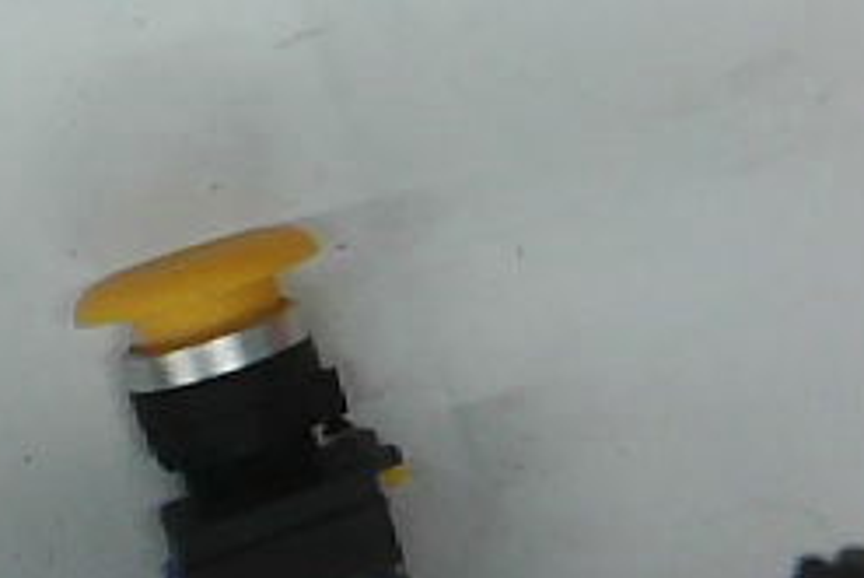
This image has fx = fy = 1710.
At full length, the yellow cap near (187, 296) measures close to 3 centimetres.
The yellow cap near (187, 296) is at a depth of 25 centimetres.
